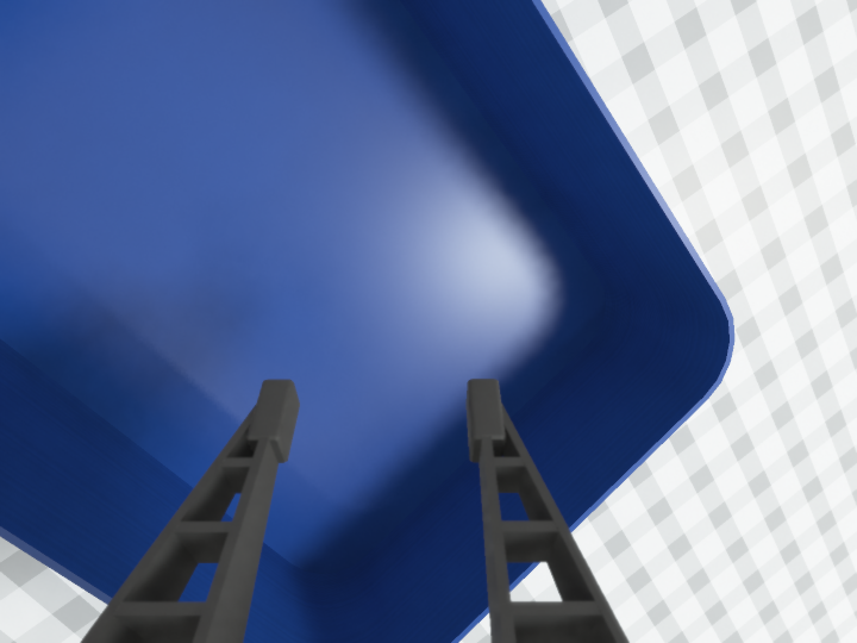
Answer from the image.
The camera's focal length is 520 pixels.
- From the tips of the fingers, how far is it to the bin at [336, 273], in millimetres? Digits only.
= 99
- Give me the side offset to the surface at [809, 412], measured from the fingertips. Give it in millimetres.
= right by 215
- Are the gripper fingertips closer than 620 mm to the surface at [819, 297]? (Y/N)
= Y
- Would the gripper still be short of the surface at [809, 412] after advancing 50 mm in the direction it points? (Y/N)
= Y
- Along the approach direction, how far must the gripper still advance to reach the surface at [848, 514], in millimetres? Digits only.
= 74
- Where is the surface at [848, 514] left-right relative to the gripper fingers, and how far, in millimetres?
= right by 256
